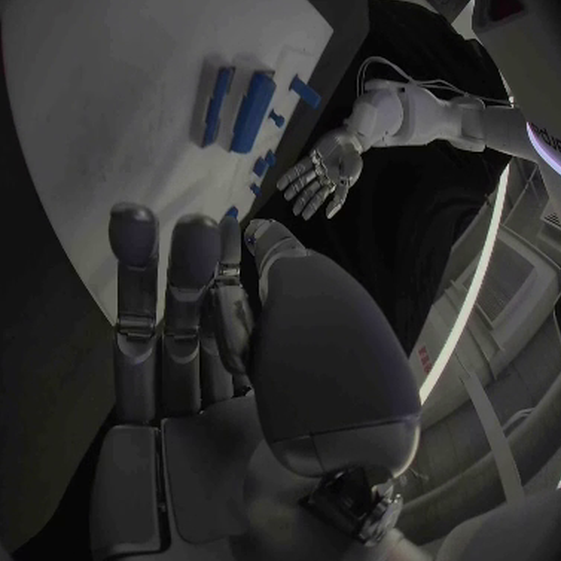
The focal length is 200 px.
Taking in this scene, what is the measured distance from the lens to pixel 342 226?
932mm

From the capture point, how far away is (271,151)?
13.87 inches

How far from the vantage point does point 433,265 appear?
1.15 metres

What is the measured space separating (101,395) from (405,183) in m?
1.36

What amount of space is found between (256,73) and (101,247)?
153mm

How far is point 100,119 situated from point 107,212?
0.171 ft

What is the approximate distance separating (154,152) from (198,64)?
54mm

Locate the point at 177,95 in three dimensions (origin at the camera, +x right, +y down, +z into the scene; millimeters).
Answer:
(-61, -91, 92)

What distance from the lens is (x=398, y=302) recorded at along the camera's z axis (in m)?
1.06

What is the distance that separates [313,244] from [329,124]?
1.459ft

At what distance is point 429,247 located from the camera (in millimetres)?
1101

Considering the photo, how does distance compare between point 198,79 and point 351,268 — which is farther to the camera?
point 351,268

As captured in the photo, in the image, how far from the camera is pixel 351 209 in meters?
0.93

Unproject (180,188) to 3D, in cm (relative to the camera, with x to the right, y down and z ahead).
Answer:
(-9.0, -6.8, 16.2)

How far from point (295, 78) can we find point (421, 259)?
1.24 m

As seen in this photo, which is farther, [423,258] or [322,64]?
[423,258]

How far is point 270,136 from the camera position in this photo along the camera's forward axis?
29.1 cm

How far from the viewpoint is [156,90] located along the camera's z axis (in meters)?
0.08

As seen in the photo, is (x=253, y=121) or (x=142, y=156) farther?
(x=253, y=121)

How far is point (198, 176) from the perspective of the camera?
180 millimetres

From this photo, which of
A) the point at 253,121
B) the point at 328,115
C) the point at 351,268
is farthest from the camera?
the point at 351,268

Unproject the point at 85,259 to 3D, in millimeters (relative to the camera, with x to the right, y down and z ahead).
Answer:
(-123, -10, 90)

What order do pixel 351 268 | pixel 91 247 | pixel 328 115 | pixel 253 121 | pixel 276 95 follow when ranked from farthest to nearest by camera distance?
pixel 351 268 > pixel 328 115 > pixel 276 95 > pixel 253 121 > pixel 91 247
